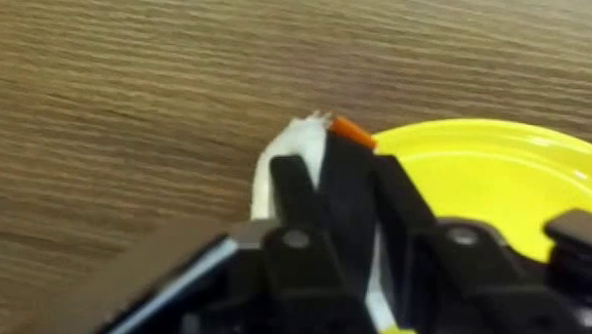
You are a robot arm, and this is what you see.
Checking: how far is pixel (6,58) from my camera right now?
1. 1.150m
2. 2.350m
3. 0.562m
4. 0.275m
4
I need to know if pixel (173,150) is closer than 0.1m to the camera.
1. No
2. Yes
1
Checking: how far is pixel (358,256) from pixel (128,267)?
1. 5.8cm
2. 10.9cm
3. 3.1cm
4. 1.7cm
1
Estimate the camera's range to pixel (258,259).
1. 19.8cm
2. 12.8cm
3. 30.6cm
2
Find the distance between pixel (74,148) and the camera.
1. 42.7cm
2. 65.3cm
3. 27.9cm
3
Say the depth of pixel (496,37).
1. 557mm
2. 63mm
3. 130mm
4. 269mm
4
